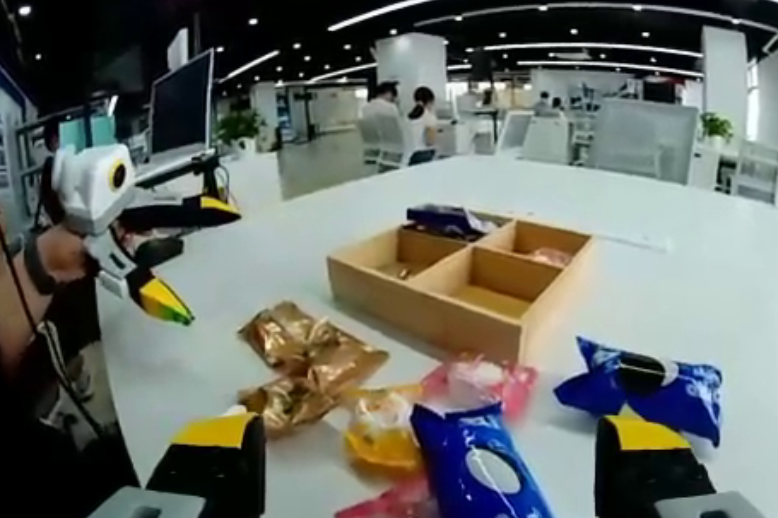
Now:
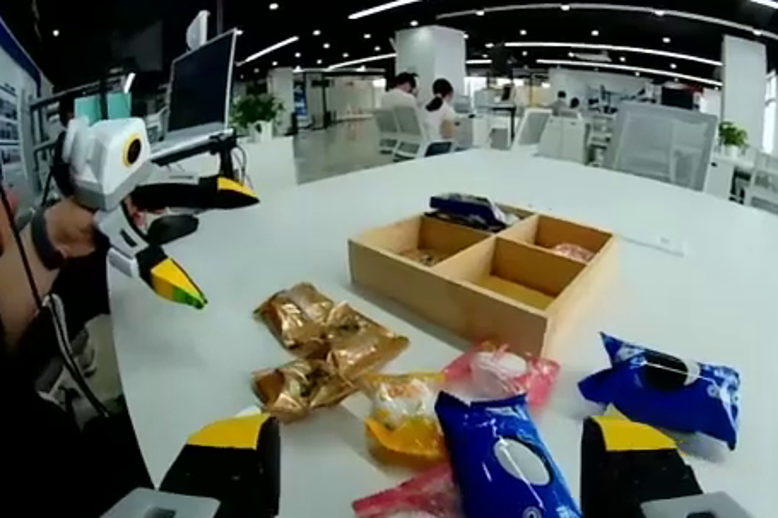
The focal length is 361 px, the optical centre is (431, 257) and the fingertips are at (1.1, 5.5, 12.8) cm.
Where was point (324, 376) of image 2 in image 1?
[305, 392]
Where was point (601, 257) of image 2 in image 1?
[578, 260]
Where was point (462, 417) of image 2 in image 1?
[437, 429]
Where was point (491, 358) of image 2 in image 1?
[468, 368]
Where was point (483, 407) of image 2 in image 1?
[457, 418]
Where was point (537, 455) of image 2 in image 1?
[509, 464]
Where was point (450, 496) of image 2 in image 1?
[426, 505]
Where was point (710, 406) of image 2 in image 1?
[690, 405]
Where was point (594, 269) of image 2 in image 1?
[571, 273]
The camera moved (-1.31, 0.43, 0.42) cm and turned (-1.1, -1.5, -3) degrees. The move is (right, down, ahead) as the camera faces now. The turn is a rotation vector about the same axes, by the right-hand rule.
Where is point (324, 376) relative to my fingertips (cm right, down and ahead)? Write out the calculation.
Same point in image 1: (305, 392)
Lens distortion: too large to triangulate
Depth ≈ 20.9 cm
Right of the camera ≈ -6.6 cm
Down from the camera ≈ 7.4 cm
From the fingertips = (right, down, depth) - fingertips = (-6.6, 7.4, 20.9) - (1.1, 5.5, 12.8) = (-7.7, 1.9, 8.1) cm
Would closing now pinch that exact spot? no
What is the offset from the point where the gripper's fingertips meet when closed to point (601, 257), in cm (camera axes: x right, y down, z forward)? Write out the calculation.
Same point in image 1: (578, 260)
Lens distortion: too large to triangulate
Depth ≈ 30.6 cm
Right of the camera ≈ 15.6 cm
Down from the camera ≈ 0.0 cm
From the fingertips = (right, down, depth) - fingertips = (15.6, 0.0, 30.6) - (1.1, 5.5, 12.8) = (14.5, -5.5, 17.8) cm
Would closing now pinch that exact spot? no
